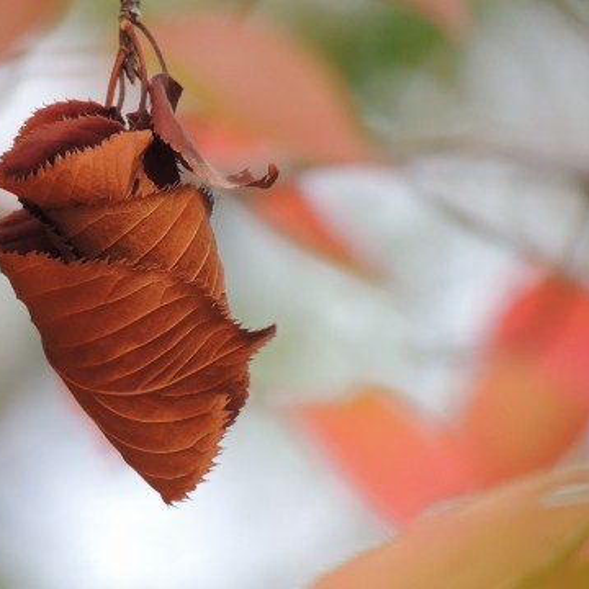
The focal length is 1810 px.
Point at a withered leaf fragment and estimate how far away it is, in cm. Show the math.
Location: (128, 282)
Endpoints: (66, 102), (193, 485)
Apparent size = √((193 − 66)² + (485 − 102)²) = 404 px
Actual size ≈ 6.0 cm
Depth = focal length × actual size / apparent size = 1810 × 6.0 / 404 = 26.9 cm
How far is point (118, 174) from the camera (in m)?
0.27
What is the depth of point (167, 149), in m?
0.27
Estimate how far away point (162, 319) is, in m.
0.27
